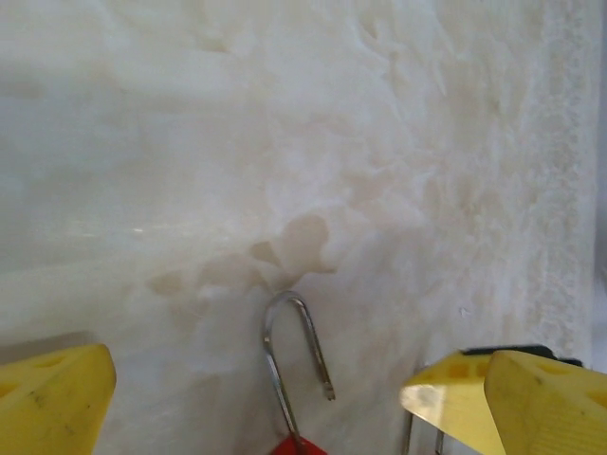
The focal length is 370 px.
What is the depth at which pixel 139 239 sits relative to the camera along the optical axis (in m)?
0.105

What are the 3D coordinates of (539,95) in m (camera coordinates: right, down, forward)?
(0.224, -0.125, 0.341)

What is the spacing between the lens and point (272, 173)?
136 millimetres

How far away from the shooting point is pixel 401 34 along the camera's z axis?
0.615 feet

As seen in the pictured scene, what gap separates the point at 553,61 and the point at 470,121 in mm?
206

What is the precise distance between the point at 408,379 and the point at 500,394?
124 millimetres

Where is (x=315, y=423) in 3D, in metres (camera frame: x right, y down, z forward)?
(0.008, 0.081, 0.156)

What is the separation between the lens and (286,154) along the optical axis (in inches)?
5.50

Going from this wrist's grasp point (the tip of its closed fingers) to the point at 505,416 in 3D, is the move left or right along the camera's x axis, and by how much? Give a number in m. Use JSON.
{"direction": "right", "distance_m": 0.048}

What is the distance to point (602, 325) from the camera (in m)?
0.591

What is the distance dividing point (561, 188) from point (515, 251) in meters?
0.156

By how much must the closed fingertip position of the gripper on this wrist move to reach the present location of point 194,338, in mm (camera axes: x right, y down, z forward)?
(-33, 0, 24)

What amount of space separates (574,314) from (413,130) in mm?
426

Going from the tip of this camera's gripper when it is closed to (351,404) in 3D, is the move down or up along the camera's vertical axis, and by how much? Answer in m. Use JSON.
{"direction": "down", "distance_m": 0.046}

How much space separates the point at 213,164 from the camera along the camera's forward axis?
120 millimetres

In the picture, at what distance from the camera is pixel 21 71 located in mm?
85

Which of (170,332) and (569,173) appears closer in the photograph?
(170,332)

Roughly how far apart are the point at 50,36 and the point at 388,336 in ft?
0.582

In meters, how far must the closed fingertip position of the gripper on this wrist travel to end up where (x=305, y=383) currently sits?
0.064

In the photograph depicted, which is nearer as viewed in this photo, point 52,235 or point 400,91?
point 52,235

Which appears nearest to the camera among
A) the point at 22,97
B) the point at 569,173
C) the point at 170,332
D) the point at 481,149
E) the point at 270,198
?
the point at 22,97

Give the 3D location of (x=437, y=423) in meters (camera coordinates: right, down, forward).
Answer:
(0.068, 0.094, 0.180)

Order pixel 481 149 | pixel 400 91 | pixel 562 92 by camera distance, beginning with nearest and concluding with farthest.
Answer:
pixel 400 91 < pixel 481 149 < pixel 562 92

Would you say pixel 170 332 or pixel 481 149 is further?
pixel 481 149

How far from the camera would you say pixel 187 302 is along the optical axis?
0.115 m

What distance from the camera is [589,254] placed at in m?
0.516

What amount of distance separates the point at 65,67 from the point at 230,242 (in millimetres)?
66
